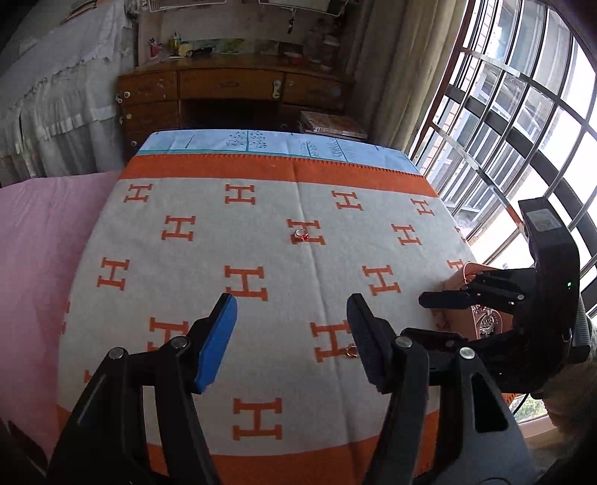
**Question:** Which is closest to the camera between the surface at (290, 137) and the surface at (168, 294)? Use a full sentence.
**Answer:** Of the surface at (290, 137) and the surface at (168, 294), the shallower in depth is the surface at (168, 294).

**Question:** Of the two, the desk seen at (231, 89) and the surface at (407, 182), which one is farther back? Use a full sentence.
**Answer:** Between the surface at (407, 182) and the desk seen at (231, 89), the one that lies farther from the camera is the desk seen at (231, 89).

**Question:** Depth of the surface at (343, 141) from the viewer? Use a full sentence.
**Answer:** From where the picture was taken, the surface at (343, 141) is about 53.8 centimetres away.

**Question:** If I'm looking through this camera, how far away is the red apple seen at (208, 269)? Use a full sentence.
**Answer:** I don't see any red apple in this image.

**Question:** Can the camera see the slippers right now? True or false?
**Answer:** False

